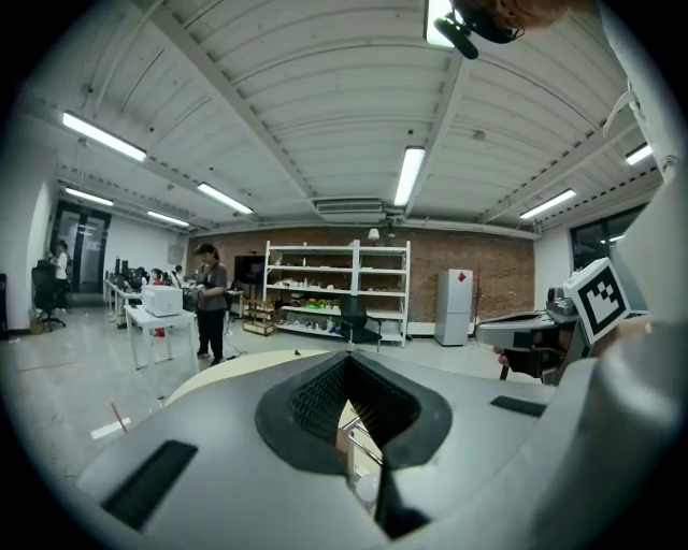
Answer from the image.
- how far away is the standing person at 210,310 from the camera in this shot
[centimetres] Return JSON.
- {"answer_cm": 156.9}
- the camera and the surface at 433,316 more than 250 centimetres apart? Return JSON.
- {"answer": true}
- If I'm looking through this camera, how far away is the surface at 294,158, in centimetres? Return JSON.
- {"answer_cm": 193.2}
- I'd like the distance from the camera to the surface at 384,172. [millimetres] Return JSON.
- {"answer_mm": 2193}
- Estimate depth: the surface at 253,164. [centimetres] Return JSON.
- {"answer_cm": 197.5}
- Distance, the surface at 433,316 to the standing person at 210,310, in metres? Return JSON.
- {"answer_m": 3.925}
